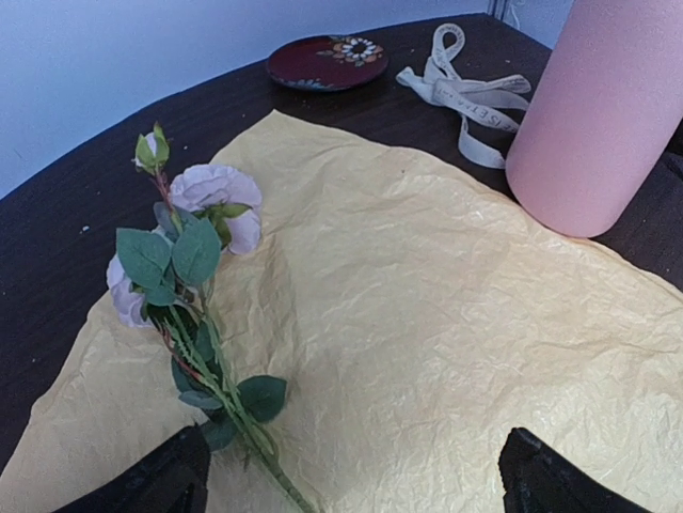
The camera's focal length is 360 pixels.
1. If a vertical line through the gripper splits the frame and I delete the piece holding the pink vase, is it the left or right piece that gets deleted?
Right
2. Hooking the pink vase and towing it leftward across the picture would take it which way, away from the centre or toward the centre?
Toward the centre
